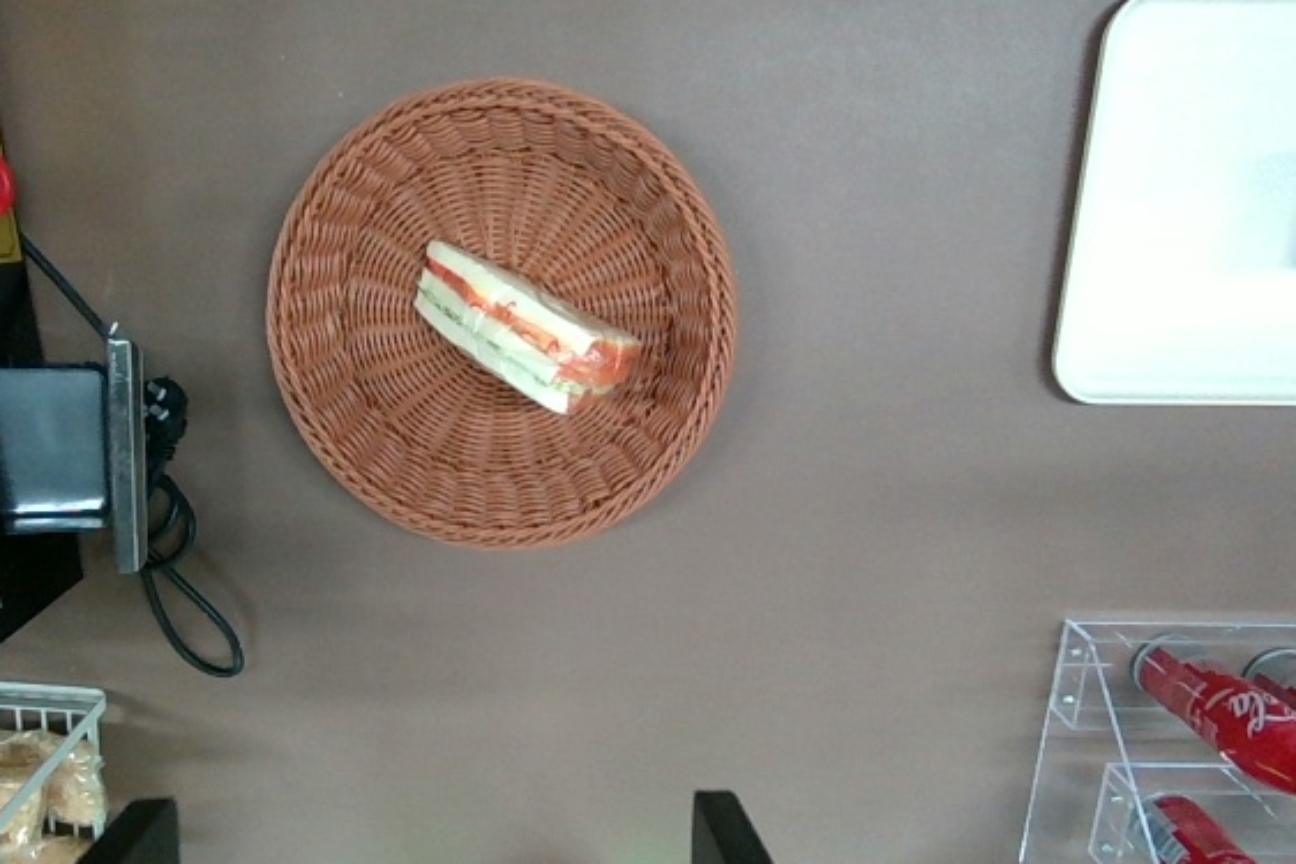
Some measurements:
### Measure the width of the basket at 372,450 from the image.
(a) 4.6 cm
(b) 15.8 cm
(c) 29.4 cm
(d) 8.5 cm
c

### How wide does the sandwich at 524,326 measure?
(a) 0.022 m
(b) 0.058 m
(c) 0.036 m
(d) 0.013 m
b

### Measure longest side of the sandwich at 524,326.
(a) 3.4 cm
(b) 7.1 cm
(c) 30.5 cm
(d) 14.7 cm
d

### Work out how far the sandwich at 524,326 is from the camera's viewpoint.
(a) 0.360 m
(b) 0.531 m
b

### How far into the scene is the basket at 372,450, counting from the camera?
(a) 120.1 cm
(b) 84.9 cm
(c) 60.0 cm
c

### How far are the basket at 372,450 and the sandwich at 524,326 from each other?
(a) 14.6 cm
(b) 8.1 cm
a

